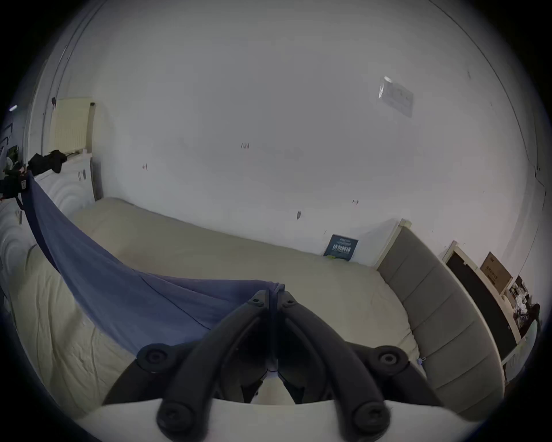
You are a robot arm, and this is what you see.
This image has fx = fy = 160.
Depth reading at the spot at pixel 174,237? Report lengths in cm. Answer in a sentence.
The camera is 70.6 centimeters from the spot at pixel 174,237.
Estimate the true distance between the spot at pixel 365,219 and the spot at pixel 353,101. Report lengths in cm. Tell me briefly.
61.6 centimeters or so.
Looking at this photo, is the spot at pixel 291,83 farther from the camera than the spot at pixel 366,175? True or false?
False.
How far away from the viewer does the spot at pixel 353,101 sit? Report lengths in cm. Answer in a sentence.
It's about 57.1 centimeters away.
